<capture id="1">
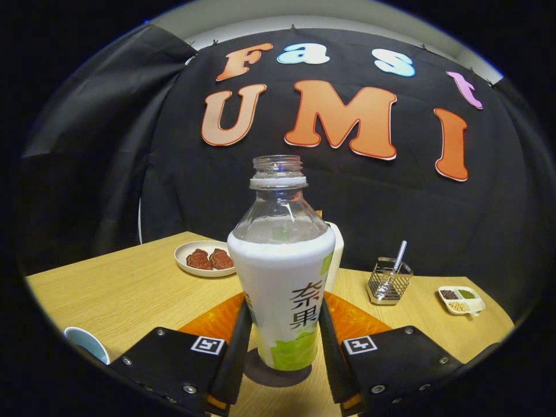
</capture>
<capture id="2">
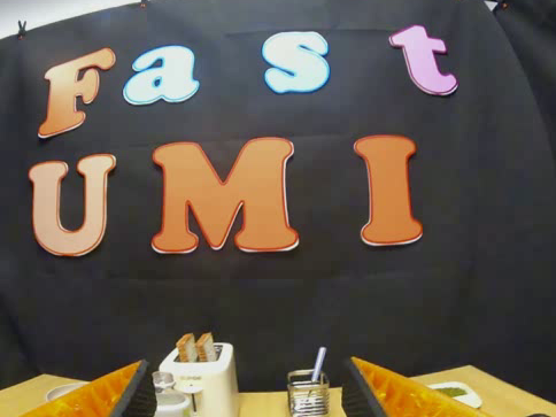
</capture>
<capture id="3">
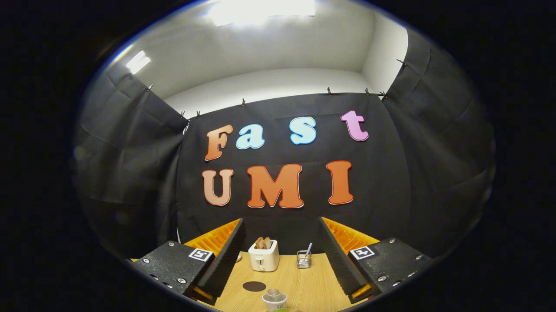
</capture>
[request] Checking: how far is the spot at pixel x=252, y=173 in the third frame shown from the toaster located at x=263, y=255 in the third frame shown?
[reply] approx 56 cm
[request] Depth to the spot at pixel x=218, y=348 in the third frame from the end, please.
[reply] About 6 cm.
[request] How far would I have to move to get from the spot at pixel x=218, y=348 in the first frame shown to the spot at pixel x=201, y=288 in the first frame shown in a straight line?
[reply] Roughly 32 cm in a straight line.
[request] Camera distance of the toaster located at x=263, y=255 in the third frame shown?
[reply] Maybe 47 cm.
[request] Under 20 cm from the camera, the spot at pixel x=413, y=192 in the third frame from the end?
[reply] no
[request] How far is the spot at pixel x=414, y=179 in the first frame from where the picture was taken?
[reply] 43 cm, roughly.
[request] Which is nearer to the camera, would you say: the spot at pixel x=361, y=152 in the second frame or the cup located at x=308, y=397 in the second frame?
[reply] The cup located at x=308, y=397 in the second frame is nearer the lens.
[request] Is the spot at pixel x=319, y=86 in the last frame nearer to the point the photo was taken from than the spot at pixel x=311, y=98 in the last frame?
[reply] no
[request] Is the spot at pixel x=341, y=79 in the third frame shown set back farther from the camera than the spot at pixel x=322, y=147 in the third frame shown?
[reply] yes
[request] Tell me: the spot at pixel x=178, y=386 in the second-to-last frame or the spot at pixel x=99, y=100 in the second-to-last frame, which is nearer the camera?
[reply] The spot at pixel x=178, y=386 in the second-to-last frame is closest.
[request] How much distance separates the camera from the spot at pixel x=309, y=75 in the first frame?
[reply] Approximately 50 cm.
